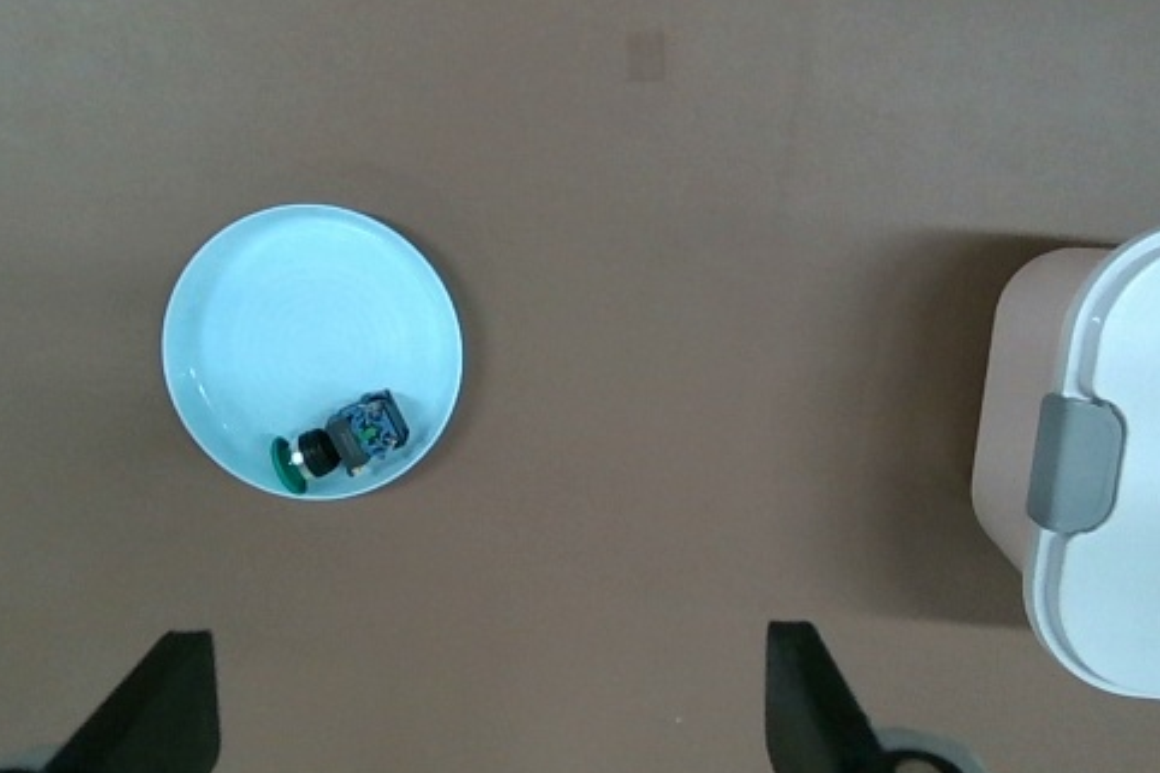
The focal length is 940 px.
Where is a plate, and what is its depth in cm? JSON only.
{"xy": [299, 309], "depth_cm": 58.3}
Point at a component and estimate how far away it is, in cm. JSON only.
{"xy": [342, 441], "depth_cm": 56.5}
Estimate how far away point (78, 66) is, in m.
0.564
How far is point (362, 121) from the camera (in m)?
0.568
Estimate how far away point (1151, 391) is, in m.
0.435
